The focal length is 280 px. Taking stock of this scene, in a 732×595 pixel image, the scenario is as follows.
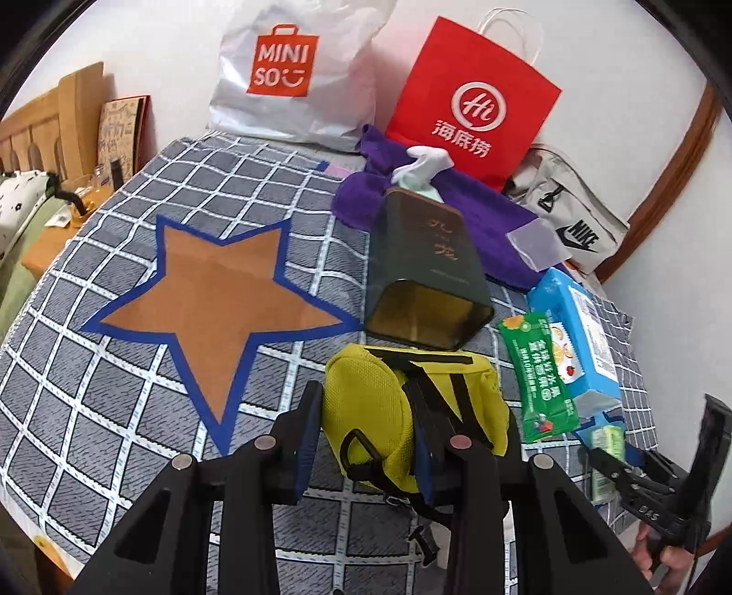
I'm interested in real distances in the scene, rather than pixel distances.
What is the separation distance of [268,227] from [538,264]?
0.371 metres

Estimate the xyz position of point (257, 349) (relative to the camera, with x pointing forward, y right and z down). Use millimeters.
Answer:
(167, -65, 20)

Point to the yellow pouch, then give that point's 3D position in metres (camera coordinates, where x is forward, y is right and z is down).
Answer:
(403, 412), at (0.091, 0.014, 0.032)

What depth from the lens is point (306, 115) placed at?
11.56 inches

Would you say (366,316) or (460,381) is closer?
(460,381)

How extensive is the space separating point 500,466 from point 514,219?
0.474 m

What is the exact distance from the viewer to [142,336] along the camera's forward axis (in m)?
0.141

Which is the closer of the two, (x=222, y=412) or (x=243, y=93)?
(x=222, y=412)

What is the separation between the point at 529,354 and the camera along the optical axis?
0.228m

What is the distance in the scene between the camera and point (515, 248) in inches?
14.61

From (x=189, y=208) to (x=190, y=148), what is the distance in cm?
13.6

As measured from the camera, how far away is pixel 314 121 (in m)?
0.306

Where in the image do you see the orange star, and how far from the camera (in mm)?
(215, 302), 174 mm

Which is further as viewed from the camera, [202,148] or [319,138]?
[319,138]

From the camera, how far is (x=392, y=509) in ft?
0.447

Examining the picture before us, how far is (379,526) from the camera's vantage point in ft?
0.420

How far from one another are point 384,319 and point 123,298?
0.189m

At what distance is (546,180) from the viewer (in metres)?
0.394

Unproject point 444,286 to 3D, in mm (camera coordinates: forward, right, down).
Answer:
(165, 51, -19)
